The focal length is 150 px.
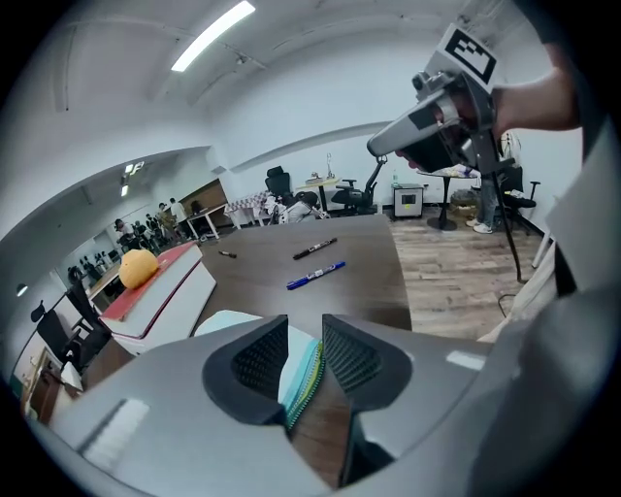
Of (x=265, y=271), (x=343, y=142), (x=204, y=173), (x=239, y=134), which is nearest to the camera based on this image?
(x=265, y=271)

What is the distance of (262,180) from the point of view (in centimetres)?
285.4

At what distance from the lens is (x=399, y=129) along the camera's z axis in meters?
0.11

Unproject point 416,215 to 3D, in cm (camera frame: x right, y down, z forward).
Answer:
(163.1, -44.5, 183.1)

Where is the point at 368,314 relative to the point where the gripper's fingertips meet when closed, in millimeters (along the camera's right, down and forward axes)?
(91, 57, 100)

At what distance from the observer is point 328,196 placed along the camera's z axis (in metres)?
2.40

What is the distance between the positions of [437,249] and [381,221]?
52.64 inches

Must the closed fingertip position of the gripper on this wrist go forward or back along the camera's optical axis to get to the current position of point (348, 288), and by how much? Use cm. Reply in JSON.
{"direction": "forward", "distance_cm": 15.8}

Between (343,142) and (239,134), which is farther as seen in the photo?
(239,134)

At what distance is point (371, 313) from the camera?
21.1 cm

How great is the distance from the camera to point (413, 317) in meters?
0.78

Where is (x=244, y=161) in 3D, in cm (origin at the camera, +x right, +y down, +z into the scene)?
(-128.8, -175.3, 264.4)

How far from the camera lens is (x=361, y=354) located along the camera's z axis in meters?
0.07

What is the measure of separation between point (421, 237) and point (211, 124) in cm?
438.9

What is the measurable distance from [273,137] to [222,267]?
2719mm

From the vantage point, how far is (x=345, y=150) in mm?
2121

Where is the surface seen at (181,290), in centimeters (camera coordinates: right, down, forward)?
(-27.9, 10.1, 26.1)

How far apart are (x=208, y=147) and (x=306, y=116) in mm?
2183

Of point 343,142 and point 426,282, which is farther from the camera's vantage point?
point 343,142

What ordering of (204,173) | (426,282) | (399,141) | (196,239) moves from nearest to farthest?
(399,141) < (426,282) < (204,173) < (196,239)

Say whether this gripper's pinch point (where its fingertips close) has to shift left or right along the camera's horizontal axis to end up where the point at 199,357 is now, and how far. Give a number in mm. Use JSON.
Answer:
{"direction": "left", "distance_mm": 54}

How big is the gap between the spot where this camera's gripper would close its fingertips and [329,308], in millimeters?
146

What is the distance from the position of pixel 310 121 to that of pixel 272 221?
70.84 inches

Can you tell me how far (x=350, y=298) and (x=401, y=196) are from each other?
7.002 feet

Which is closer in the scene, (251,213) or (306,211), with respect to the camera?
(306,211)

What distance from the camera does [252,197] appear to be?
8.488 feet

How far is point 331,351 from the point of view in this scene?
0.315ft
